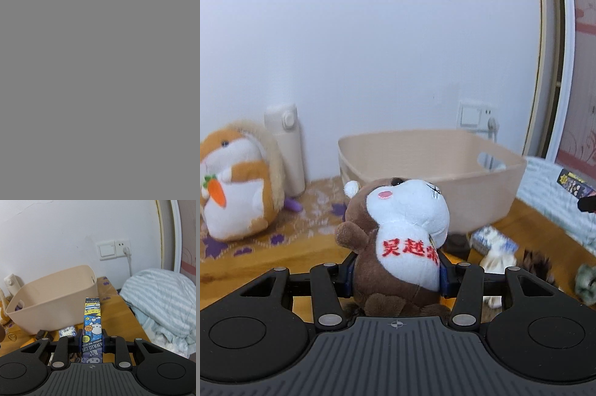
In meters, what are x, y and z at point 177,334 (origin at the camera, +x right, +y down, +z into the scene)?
(0.249, 0.107, 0.273)

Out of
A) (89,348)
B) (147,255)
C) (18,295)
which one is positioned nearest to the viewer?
(89,348)

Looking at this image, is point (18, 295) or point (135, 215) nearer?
point (18, 295)

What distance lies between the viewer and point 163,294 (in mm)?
339

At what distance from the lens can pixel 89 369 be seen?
0.051 metres

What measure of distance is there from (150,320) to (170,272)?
24.0cm

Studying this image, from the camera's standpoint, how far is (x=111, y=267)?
561mm

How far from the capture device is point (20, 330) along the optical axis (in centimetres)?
34.9

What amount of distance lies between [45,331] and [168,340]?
0.371 m

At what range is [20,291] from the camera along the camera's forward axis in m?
0.370

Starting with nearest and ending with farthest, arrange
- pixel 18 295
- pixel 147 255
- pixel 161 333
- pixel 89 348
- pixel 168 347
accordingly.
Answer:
pixel 89 348 < pixel 168 347 < pixel 161 333 < pixel 18 295 < pixel 147 255

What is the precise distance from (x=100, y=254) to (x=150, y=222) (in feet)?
1.120

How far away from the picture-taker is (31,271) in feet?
1.544

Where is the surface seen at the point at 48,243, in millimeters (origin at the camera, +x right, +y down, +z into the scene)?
(-217, -248, 426)

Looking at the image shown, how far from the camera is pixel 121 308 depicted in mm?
358

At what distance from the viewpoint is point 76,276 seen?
434mm

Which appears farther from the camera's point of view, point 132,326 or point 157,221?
point 157,221

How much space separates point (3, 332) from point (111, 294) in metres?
0.383

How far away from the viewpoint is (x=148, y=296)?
36.9cm

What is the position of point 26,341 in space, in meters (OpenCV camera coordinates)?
(-0.238, 0.141, 0.302)

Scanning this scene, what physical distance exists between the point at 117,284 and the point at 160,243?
1.229 feet

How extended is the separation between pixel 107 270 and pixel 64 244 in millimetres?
250

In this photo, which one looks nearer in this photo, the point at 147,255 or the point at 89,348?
the point at 89,348
